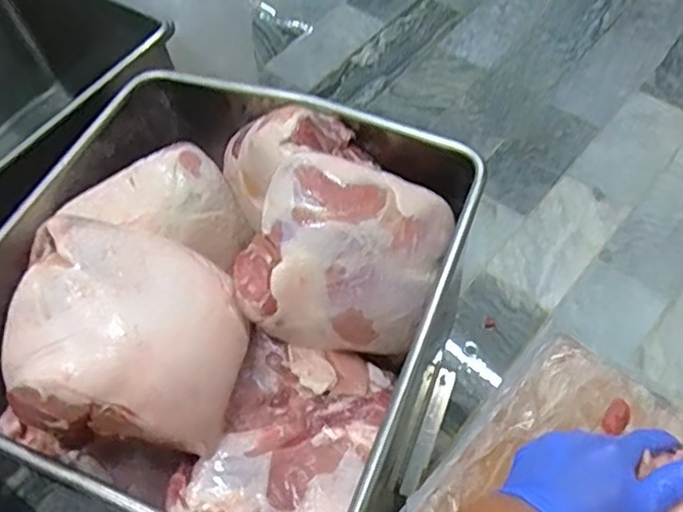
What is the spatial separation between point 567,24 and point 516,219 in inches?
27.53

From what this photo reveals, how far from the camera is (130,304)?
788 mm

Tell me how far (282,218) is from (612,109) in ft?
4.23

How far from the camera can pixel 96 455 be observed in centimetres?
93.6

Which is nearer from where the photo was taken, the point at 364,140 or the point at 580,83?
the point at 364,140

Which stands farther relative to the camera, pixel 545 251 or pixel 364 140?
pixel 545 251

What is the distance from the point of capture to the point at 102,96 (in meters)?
1.08

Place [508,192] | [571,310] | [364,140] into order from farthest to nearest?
[508,192] → [571,310] → [364,140]

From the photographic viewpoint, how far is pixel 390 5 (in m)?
1.96

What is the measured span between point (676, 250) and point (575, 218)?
244 mm

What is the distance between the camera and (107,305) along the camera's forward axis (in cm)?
77.9

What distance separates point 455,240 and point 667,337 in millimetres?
832

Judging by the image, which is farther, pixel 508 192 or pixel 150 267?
pixel 508 192

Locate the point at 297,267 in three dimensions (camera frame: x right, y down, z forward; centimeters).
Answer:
(-5.7, 1.5, 82.3)

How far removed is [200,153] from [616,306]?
102.6 centimetres

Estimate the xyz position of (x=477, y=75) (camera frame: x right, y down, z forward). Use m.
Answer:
(0.392, -0.523, 1.836)

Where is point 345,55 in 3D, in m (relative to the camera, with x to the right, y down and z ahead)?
(0.011, -0.593, 1.874)

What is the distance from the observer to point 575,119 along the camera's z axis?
5.749ft

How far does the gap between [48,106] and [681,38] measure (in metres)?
1.73

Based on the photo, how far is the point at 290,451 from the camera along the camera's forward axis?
860 mm

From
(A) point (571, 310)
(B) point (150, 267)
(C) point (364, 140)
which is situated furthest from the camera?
(A) point (571, 310)

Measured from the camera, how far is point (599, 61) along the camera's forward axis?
182.7 centimetres

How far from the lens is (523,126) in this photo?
175.9cm
